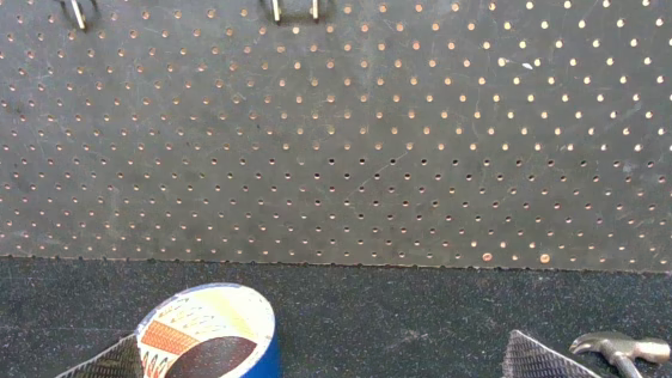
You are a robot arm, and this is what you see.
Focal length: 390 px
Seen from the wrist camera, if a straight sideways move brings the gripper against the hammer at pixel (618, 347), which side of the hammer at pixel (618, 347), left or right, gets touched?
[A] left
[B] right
A
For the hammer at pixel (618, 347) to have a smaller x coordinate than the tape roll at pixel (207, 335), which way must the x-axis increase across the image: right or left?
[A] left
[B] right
A
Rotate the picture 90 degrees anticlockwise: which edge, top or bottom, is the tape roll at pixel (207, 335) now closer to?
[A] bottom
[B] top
A
